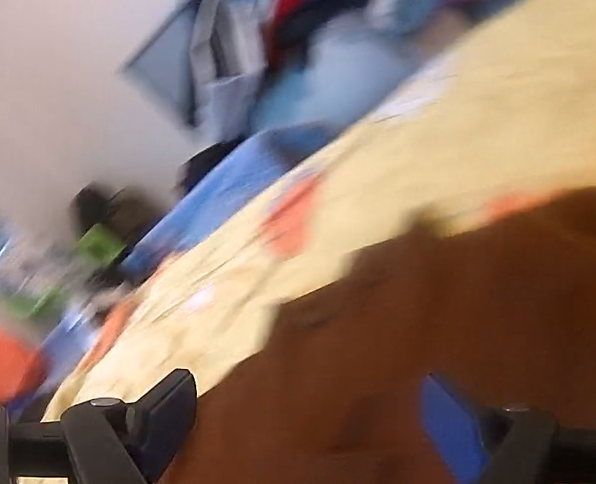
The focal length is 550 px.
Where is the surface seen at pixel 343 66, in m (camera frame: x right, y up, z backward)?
(0.156, 0.608, -1.814)

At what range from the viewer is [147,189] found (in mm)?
2966

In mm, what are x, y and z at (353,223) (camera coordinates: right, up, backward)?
(49, 16, -480)

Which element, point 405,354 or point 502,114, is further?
point 502,114

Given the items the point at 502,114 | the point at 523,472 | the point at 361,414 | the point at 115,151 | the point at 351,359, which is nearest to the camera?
the point at 523,472

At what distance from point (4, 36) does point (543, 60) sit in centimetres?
288.0

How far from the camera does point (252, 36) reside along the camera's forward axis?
70.65 inches

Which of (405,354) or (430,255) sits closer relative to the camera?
(405,354)

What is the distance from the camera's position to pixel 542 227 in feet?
0.915

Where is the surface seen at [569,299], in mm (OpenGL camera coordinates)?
(127, -26, -233)

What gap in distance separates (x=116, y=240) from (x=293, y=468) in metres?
2.596

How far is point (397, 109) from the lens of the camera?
58.9cm

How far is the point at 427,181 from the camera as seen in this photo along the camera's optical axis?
1.397ft

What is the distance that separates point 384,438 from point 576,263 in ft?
0.435

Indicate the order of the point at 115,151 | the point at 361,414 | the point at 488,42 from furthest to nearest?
1. the point at 115,151
2. the point at 488,42
3. the point at 361,414

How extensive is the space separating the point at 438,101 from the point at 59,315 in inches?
92.32

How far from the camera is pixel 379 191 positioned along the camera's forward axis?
48.3 centimetres

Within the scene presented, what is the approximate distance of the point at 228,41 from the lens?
1799 millimetres

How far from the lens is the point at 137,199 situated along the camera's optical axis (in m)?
3.002

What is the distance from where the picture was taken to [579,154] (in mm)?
296

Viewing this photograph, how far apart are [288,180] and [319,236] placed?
0.725 ft

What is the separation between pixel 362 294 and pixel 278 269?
0.170 metres

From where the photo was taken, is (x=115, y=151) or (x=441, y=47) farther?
(x=115, y=151)
